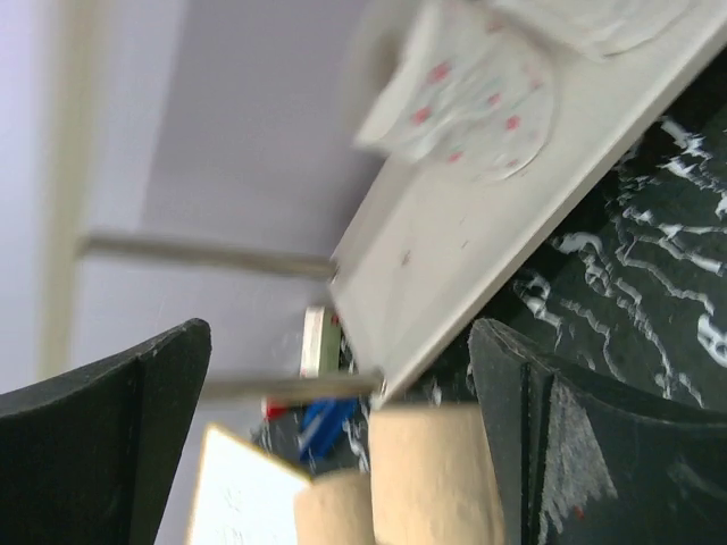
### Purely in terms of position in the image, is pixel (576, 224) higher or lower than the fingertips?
Higher

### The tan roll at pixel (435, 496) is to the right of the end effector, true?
Yes

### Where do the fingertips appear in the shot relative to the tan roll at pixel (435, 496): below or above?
Above

